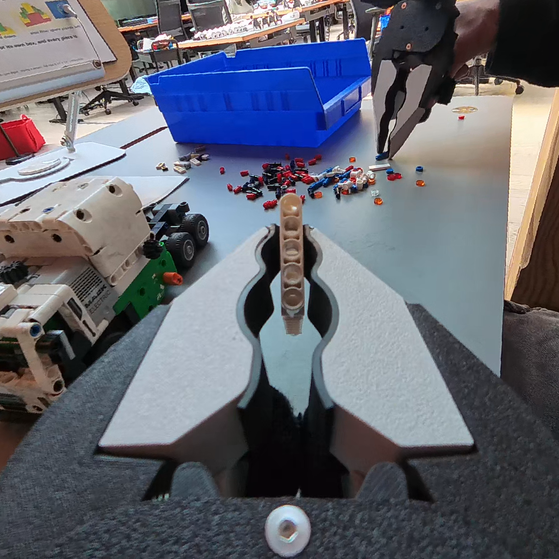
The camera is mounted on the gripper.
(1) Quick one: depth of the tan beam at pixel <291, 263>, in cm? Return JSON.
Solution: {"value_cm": 12.0}
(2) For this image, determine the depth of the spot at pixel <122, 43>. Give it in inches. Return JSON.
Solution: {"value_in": 22.3}
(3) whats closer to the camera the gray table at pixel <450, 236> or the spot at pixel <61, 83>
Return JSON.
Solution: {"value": "gray table at pixel <450, 236>"}
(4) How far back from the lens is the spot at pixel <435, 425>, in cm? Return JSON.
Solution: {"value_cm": 6.7}
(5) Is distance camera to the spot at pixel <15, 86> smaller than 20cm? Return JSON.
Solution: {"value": false}
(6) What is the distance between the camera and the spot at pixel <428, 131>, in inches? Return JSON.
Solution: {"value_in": 19.6}
